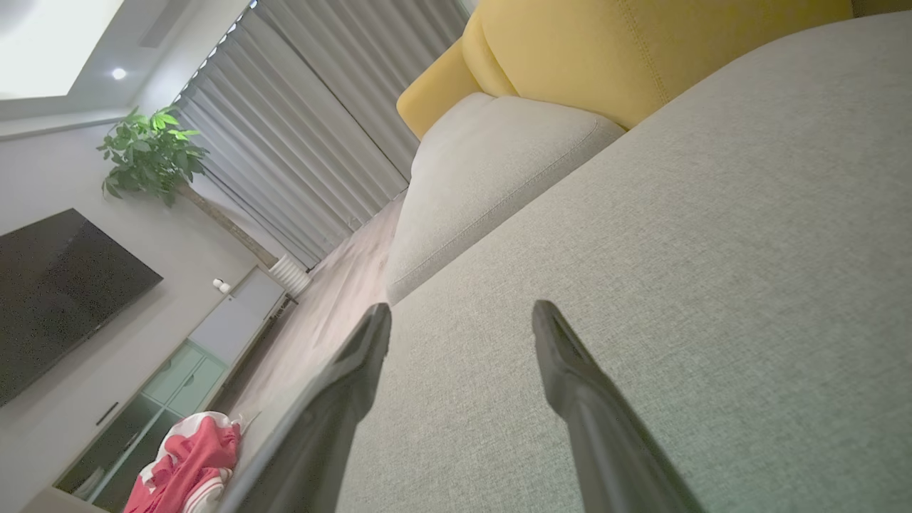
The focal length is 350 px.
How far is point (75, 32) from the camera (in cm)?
222.4
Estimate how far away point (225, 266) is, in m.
3.337
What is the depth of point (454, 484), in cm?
21.4
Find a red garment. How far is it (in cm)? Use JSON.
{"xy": [188, 472], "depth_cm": 42.2}
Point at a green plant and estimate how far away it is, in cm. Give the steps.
Location: (150, 150)
Edge pixels: (111, 194), (180, 130)
Size in the image = sqrt((180 - 111)^2 + (194 - 130)^2) = 94 px
Physical size ≈ 76.8 cm
Depth = focal length * physical size / size in the image = 350 * 76.8 / 94 = 286.0 cm
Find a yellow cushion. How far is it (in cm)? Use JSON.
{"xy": [444, 84], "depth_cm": 259.1}
